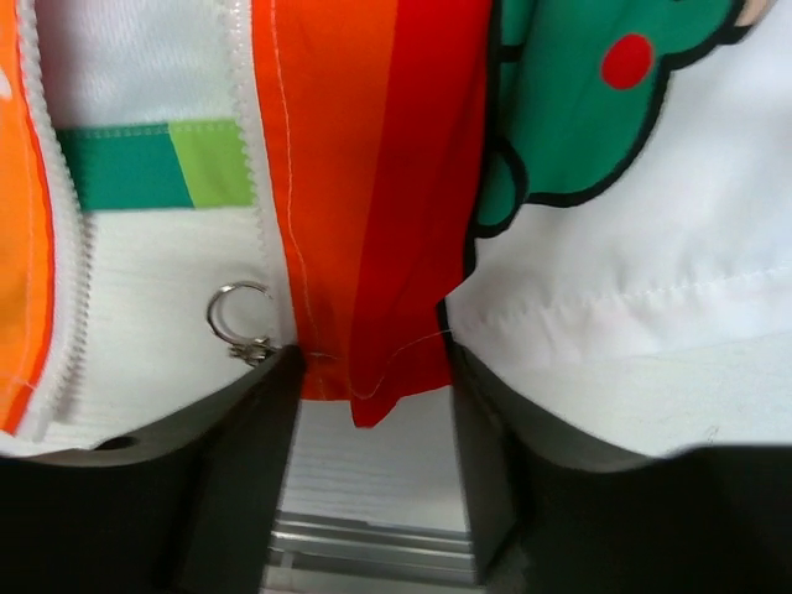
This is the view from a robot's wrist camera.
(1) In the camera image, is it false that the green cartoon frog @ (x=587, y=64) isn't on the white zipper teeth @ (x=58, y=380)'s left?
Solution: no
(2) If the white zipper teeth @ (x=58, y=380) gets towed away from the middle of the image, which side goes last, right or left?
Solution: right
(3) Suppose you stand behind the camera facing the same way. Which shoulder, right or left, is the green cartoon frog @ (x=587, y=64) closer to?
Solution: right
